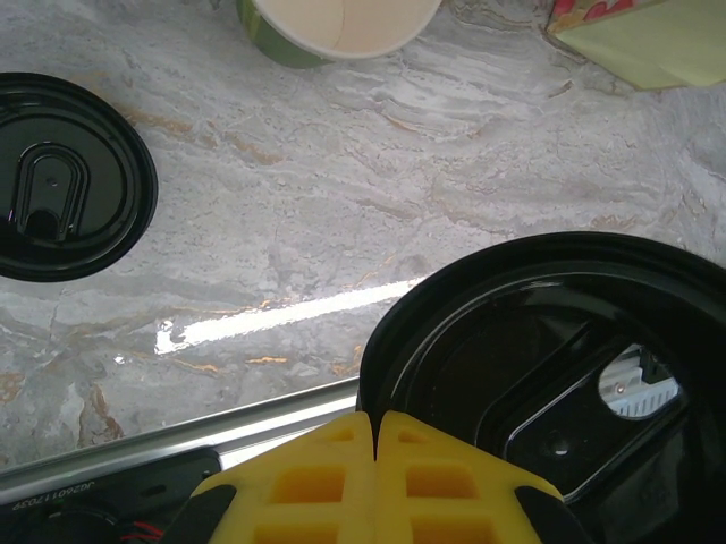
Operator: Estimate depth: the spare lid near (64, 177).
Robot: Around 21.0 cm.
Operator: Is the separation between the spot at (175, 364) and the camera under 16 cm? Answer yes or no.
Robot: No.
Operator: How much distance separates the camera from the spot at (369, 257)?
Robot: Around 31.9 cm.
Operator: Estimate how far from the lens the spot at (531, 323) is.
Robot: Around 11.0 cm.
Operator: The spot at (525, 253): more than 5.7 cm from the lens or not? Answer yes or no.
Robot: Yes.
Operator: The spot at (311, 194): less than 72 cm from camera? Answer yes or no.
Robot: Yes.
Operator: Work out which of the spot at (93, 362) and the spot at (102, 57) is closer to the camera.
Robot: The spot at (102, 57).
